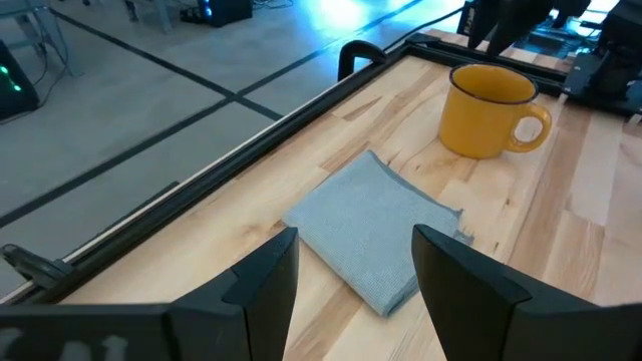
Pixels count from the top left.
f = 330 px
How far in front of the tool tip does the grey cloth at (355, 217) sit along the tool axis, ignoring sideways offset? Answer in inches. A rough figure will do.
I'd say 9 in.
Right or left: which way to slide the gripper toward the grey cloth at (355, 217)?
Right!
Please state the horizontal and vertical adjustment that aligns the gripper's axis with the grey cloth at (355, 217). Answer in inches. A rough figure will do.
The gripper should go 1 in to the right and 4 in down.
